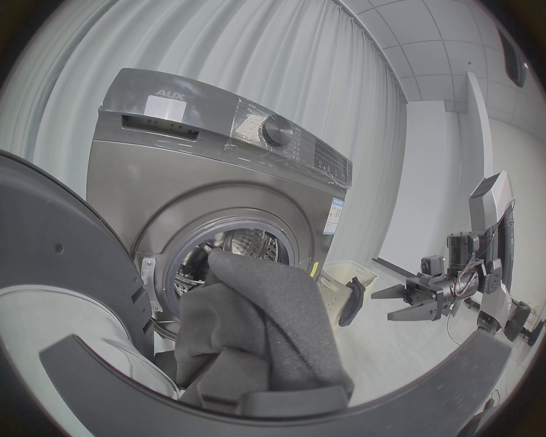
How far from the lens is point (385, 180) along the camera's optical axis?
1.480m

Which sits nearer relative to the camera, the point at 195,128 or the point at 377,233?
the point at 195,128

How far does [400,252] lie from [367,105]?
2.042m

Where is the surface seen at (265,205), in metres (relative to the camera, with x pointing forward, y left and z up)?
(0.299, 0.015, 0.025)

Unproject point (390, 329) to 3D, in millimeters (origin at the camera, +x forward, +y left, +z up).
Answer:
(701, -833, -789)

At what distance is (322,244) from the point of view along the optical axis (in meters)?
0.427

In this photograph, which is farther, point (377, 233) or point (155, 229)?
point (377, 233)

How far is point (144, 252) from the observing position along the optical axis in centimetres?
19.8

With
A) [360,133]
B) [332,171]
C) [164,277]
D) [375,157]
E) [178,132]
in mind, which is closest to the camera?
[178,132]

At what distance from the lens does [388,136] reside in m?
1.324

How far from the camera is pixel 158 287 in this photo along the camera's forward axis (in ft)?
0.723

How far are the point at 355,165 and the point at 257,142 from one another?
115.6cm

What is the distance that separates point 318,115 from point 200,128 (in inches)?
34.92

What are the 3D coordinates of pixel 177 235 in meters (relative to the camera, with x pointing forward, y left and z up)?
(0.224, 0.164, -0.031)

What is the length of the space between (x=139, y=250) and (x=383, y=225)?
2.433m

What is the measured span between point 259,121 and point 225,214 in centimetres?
17.7

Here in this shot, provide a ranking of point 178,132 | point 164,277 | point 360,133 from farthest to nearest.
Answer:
1. point 360,133
2. point 164,277
3. point 178,132

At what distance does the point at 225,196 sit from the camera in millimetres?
250

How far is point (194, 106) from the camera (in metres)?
0.169

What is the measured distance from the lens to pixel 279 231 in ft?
1.079

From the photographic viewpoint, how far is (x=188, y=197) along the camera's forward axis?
21.5cm

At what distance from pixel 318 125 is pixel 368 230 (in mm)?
1338

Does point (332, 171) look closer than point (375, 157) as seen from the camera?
Yes
